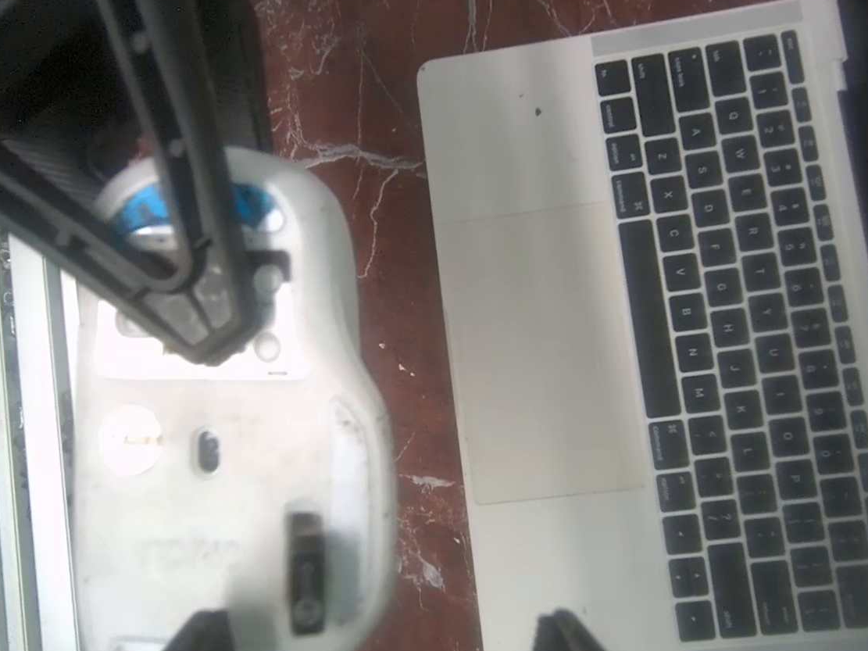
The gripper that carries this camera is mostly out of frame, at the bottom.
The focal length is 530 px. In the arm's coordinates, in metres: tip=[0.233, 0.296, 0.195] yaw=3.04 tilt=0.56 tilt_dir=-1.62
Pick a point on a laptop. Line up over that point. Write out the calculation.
Laptop: pixel (790, 221)
Spot straight below the gripper: (381, 634)
Error right in the picture ≈ 0.198 m
Error up in the picture ≈ 0.121 m
Picture right, in the arm's axes = (cos(yaw), sin(yaw)) = (cos(3.04), sin(3.04)) = (-0.995, 0.101)
Picture up, in the arm's axes = (-sin(yaw), cos(yaw)) = (-0.101, -0.995)
Move = error right · picture right + error up · picture up = 0.198 · (-0.995, 0.101) + 0.121 · (-0.101, -0.995) = (-0.209, -0.100) m
New position = tip + move = (0.233, 0.296) + (-0.209, -0.100) = (0.024, 0.196) m
Distance to move = √((-0.209)² + (-0.100)²) = 0.232 m
Lined up before moving (within 0.02 m)? 0.232 ≥ 0.02, so no
